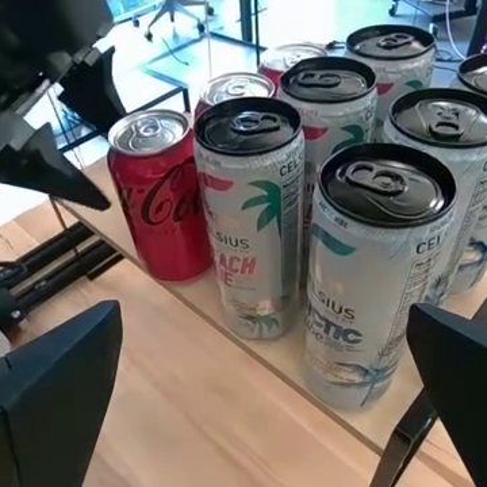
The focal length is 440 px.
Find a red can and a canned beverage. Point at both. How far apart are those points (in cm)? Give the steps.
Red can: pixel (152, 167), depth ≈ 27.8 cm
Canned beverage: pixel (248, 129), depth ≈ 21.8 cm
Gap in the image plane ≈ 6.0 cm
Depth gap = 27.8 − 21.8 = 6.0 cm
Straight-line distance = √(gap in the image plane² + depth gap²) = √(6.0² + 6.0²) = 8.5 cm
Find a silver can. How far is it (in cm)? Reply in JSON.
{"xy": [329, 83], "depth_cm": 24.4}
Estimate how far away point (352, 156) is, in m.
0.196
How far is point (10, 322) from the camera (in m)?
0.496
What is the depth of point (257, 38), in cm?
312.9
